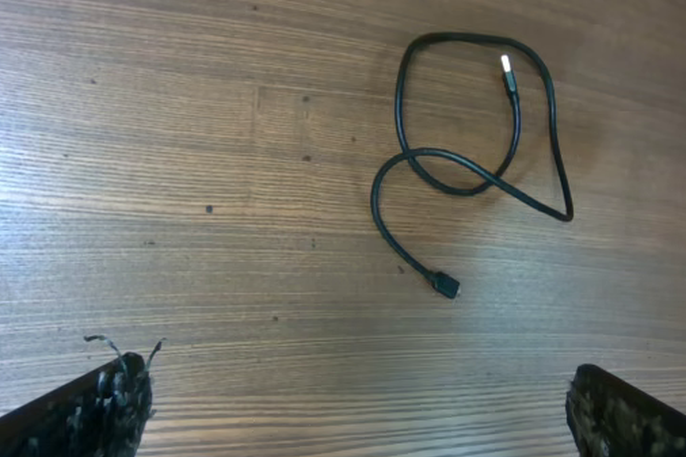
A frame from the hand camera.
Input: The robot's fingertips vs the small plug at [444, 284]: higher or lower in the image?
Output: lower
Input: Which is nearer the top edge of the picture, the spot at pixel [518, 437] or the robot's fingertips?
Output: the robot's fingertips
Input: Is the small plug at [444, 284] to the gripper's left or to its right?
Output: right
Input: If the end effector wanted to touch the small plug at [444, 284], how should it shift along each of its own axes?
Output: 2.5 inches right, then 5.1 inches down, then 9.1 inches forward
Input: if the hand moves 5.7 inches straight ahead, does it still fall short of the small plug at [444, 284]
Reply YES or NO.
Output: YES
